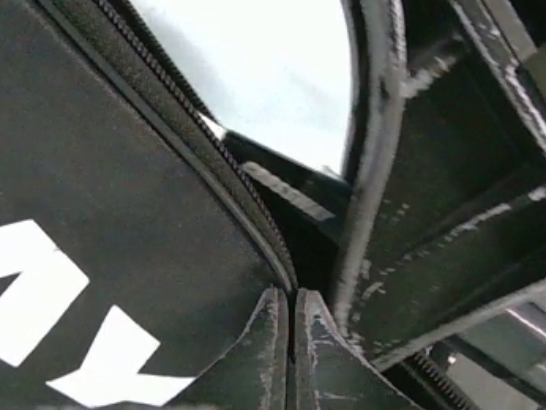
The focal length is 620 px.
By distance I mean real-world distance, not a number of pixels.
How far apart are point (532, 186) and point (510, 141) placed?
0.012 meters

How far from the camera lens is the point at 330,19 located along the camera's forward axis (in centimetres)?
32.2

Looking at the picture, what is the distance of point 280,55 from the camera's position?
306 mm

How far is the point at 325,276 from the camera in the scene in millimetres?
174

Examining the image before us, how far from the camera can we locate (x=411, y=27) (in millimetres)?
134

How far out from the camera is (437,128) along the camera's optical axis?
0.476 ft

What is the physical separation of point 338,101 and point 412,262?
173mm

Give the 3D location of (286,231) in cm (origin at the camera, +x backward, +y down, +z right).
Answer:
(-17.6, 0.8, 0.4)

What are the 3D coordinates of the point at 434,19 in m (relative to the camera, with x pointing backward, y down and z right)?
(-0.133, -0.040, 0.035)

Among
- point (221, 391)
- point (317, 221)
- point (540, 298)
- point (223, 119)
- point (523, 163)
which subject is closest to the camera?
point (221, 391)

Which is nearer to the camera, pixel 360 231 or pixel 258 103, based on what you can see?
pixel 360 231

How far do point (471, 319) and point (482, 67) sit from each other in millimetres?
64

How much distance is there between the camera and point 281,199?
0.560 ft

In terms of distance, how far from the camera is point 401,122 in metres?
0.144

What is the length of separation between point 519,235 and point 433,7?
6.1 cm

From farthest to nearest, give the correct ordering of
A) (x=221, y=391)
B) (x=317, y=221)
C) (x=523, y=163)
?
(x=317, y=221) > (x=523, y=163) > (x=221, y=391)

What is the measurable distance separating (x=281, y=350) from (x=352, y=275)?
0.175ft

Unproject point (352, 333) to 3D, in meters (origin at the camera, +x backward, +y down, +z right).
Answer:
(-0.161, 0.034, 0.021)

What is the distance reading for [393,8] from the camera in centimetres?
12.9

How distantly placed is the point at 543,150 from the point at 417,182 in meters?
0.030

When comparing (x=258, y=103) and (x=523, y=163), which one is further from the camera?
(x=258, y=103)

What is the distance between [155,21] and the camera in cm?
28.8
